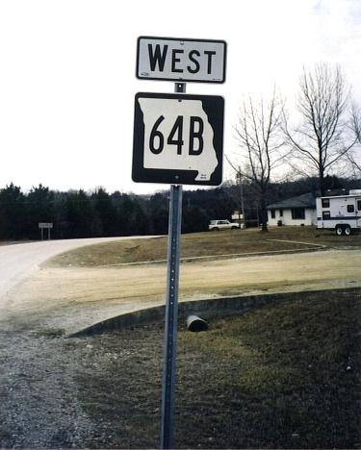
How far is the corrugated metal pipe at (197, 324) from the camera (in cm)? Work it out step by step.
Edge pixels: (186, 324), (207, 324)
Physical size ≈ 35.0 cm
Apparent size = 207 − 186 = 21 px
Focal length ≈ 500 px
Distance = focal length × physical size / apparent size = 500 × 35.0 / 21 = 833.3 cm
